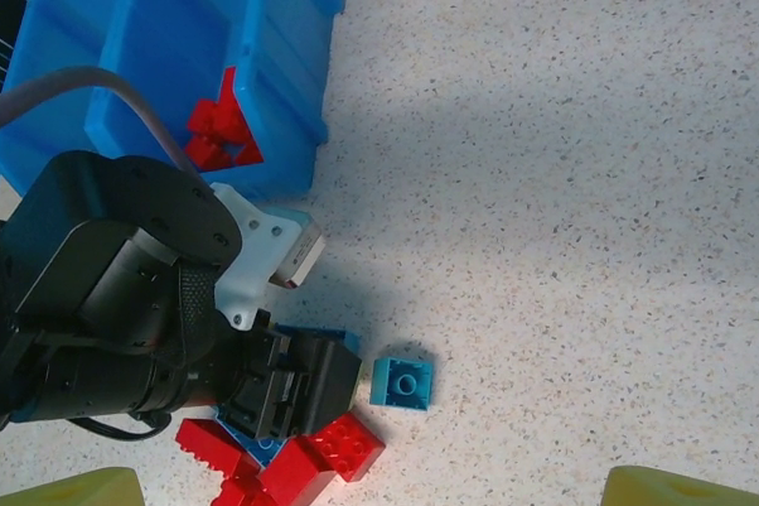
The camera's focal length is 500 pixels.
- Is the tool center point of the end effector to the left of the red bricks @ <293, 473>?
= No.
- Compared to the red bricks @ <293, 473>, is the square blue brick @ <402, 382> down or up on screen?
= up
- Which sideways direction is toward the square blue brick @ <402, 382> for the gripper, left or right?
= right
